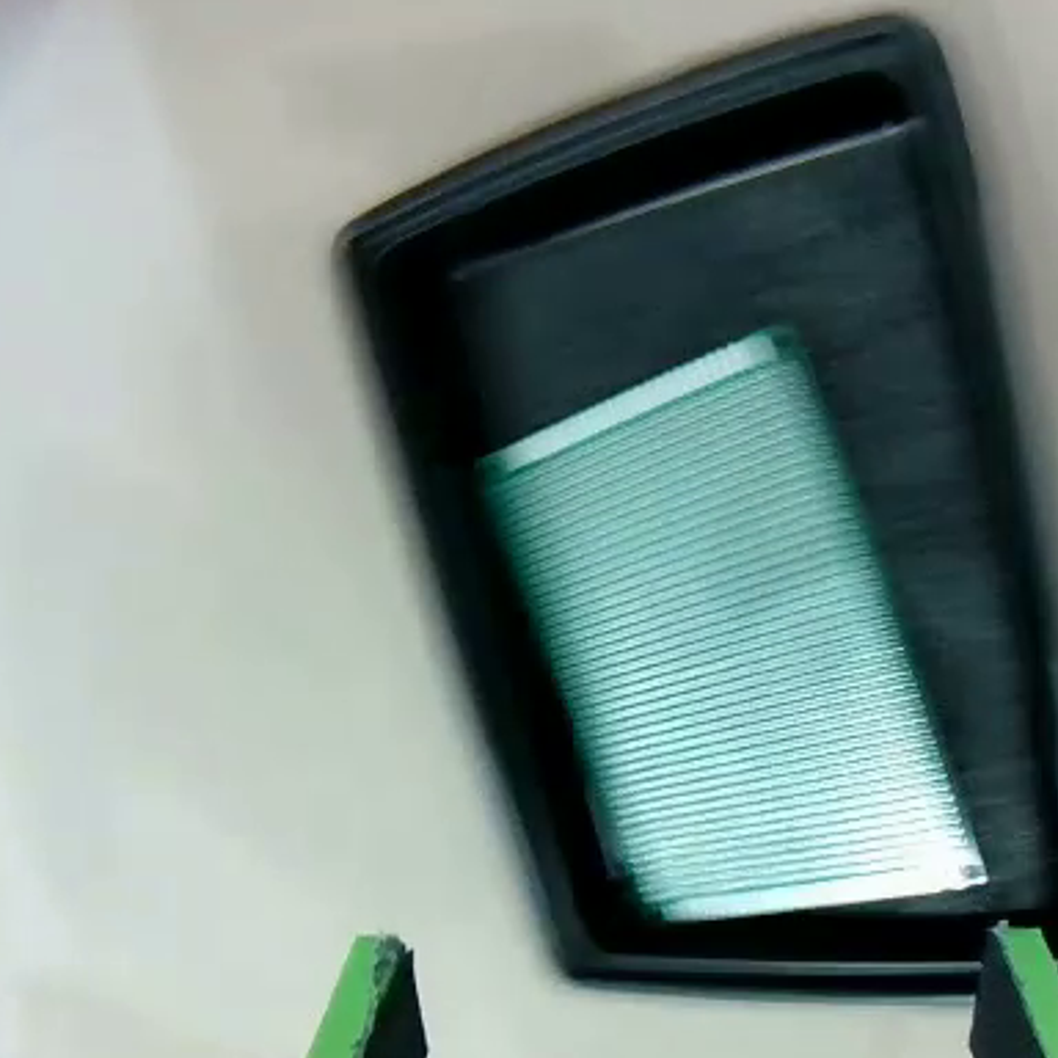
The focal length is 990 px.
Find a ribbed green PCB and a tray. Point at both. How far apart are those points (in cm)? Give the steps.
Ribbed green PCB: pixel (731, 632), depth ≈ 21.1 cm
Tray: pixel (453, 522), depth ≈ 21.9 cm
Gap in the image plane ≈ 6.7 cm
Depth gap = 21.9 - 21.1 = 0.8 cm
Distance = √(gap in the image plane² + depth gap²) = √(6.7² + 0.8²) = 6.7 cm
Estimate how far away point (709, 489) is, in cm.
20.4
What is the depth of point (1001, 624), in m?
0.18
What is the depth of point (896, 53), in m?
0.15
